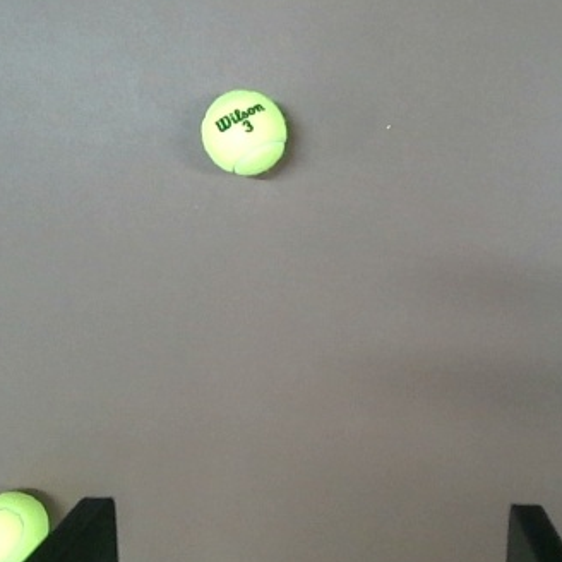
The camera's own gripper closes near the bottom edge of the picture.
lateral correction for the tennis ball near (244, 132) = left
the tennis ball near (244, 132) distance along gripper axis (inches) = 15
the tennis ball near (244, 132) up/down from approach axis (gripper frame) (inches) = 6 up
